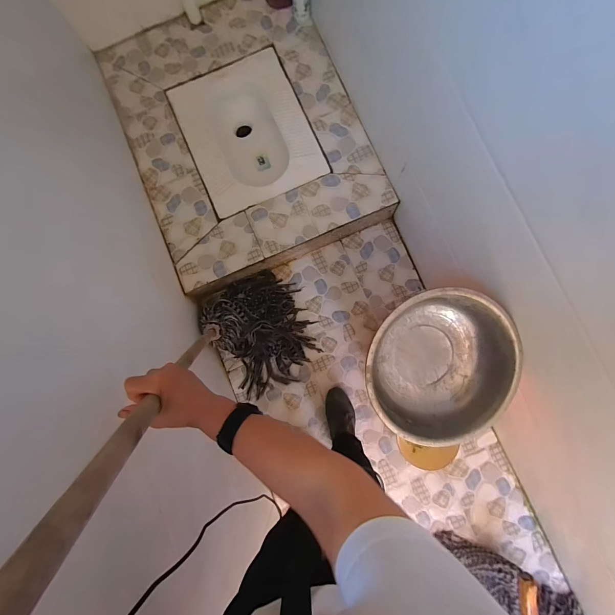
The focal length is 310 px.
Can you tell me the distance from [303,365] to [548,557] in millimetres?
984

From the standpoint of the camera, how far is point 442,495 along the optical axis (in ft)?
3.384

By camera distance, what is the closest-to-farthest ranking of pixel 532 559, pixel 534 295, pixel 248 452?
pixel 248 452 < pixel 534 295 < pixel 532 559

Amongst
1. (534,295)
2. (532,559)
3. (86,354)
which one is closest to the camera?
(86,354)

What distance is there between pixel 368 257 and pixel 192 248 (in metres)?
0.638

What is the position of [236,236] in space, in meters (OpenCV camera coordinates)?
(-0.249, -0.249, 1.073)

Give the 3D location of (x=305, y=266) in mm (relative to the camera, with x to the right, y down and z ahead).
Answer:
(-7, -156, 1166)

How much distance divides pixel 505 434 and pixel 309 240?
2.958ft

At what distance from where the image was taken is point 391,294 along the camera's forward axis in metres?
1.126

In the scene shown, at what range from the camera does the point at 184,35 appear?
1.148 m

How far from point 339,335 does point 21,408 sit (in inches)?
34.54

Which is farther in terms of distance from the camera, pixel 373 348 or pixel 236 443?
pixel 373 348

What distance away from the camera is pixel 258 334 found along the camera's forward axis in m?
1.088

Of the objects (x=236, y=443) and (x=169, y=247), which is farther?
(x=169, y=247)

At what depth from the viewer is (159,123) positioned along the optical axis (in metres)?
1.135

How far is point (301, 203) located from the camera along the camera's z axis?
3.486ft

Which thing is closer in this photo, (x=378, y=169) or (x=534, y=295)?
(x=534, y=295)

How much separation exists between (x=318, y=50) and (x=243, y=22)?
31.1 centimetres

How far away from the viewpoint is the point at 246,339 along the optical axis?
1073 mm

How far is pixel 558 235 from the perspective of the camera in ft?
1.782

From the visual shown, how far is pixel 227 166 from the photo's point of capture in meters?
1.132

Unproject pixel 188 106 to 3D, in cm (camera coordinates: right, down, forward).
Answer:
(-43.5, -73.1, 111.9)

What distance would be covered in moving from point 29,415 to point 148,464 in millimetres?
246
